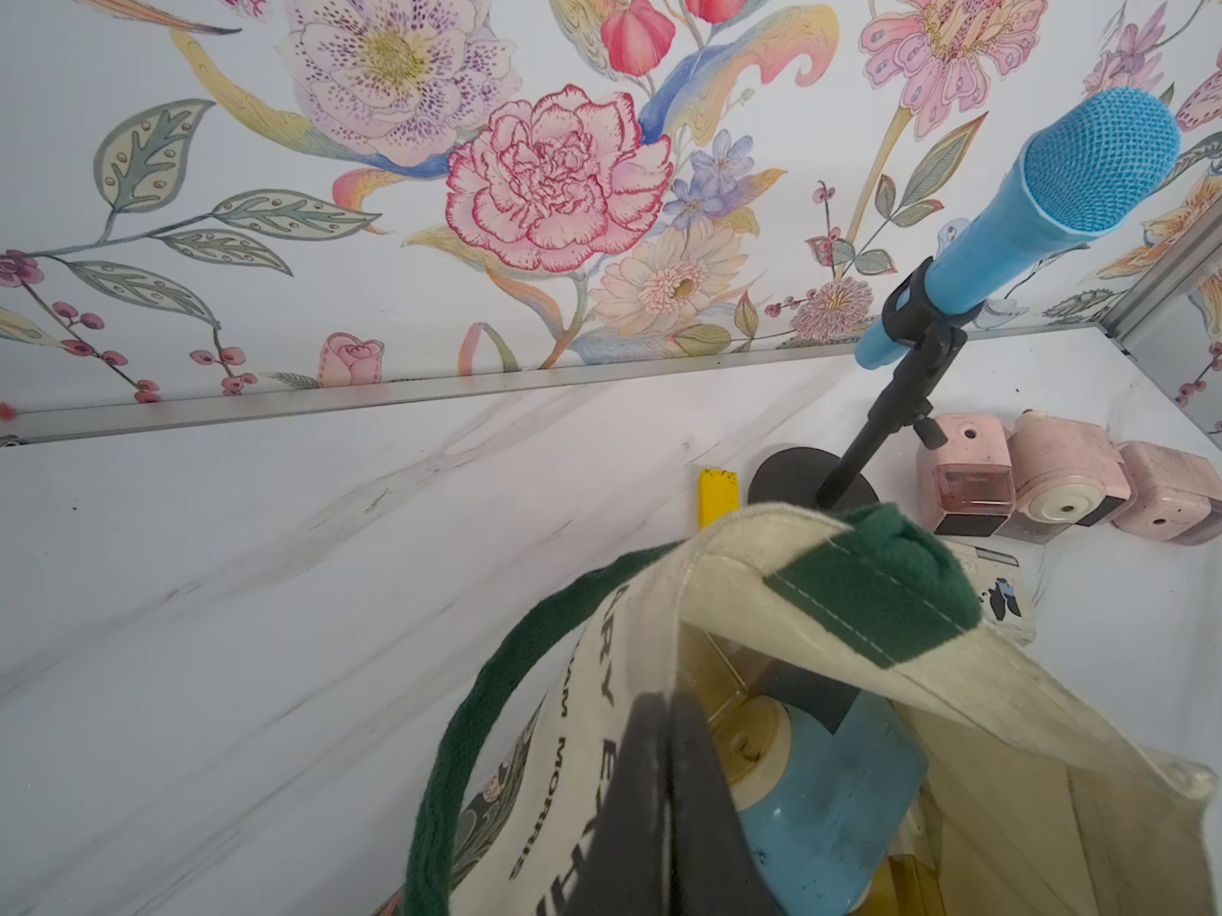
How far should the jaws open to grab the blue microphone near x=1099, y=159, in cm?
4.1 cm
